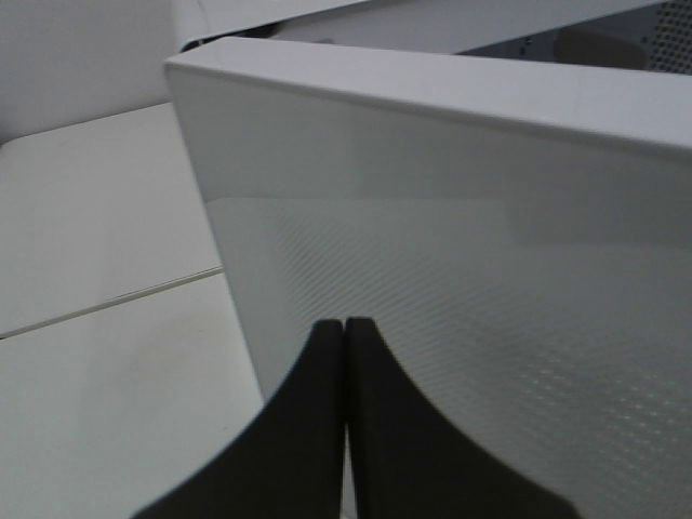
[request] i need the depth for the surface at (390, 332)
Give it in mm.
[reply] roughly 188 mm
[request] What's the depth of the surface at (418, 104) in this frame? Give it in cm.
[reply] roughly 12.9 cm
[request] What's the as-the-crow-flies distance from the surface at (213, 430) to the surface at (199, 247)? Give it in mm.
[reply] roughly 256 mm
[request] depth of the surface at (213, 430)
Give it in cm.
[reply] roughly 38.1 cm
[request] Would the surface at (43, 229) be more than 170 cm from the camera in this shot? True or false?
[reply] false
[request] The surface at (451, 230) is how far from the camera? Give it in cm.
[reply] roughly 14.3 cm
